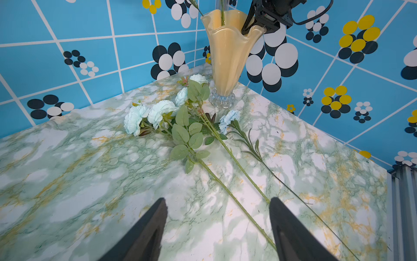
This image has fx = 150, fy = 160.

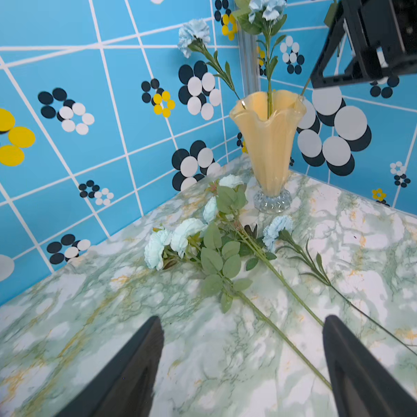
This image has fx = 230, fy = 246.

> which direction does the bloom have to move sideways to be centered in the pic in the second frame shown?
left
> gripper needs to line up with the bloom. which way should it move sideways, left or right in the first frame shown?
left
